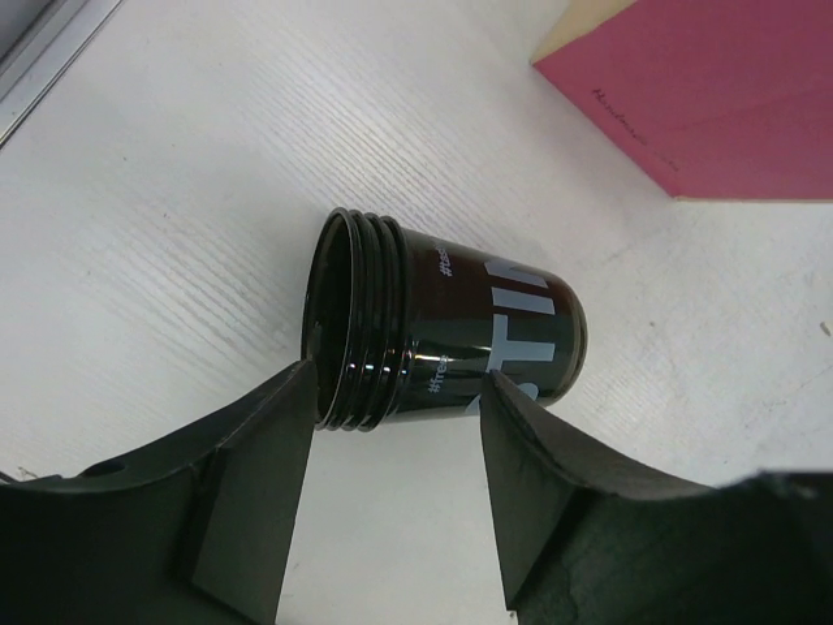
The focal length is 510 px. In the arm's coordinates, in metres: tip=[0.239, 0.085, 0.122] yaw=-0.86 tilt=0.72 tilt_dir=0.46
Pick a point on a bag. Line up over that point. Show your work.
Bag: pixel (704, 91)
Where the gripper would land: (385, 357)
Offset right in the picture ≈ 0.117 m
Offset up in the picture ≈ 0.092 m
Picture right, in the arm's axes = (cos(yaw), sin(yaw)) = (cos(-0.86), sin(-0.86)) = (0.652, -0.758)
Picture up, in the arm's axes = (-sin(yaw), cos(yaw)) = (0.758, 0.652)
Move = offset right × picture right + offset up × picture up = 0.117 × (0.652, -0.758) + 0.092 × (0.758, 0.652) = (0.146, -0.029) m
Target = tip + move = (0.239, 0.085) + (0.146, -0.029) = (0.385, 0.056) m
Distance to move = √(0.146² + (-0.029)²) = 0.149 m
Already lined up (within 0.02 m)? 0.149 ≥ 0.02, so no
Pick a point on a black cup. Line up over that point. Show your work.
Black cup: pixel (456, 326)
Where the gripper would land: (385, 357)
Offset right in the picture ≈ 0.026 m
Offset up in the picture ≈ 0.008 m
Picture right, in the arm's axes = (cos(yaw), sin(yaw)) = (cos(-0.86), sin(-0.86)) = (0.652, -0.758)
Picture up, in the arm's axes = (-sin(yaw), cos(yaw)) = (0.758, 0.652)
Move = offset right × picture right + offset up × picture up = 0.026 × (0.652, -0.758) + 0.008 × (0.758, 0.652) = (0.023, -0.014) m
Target = tip + move = (0.239, 0.085) + (0.023, -0.014) = (0.262, 0.071) m
Distance to move = √(0.023² + (-0.014)²) = 0.027 m
Already lined up (within 0.02 m)? 0.027 ≥ 0.02, so no
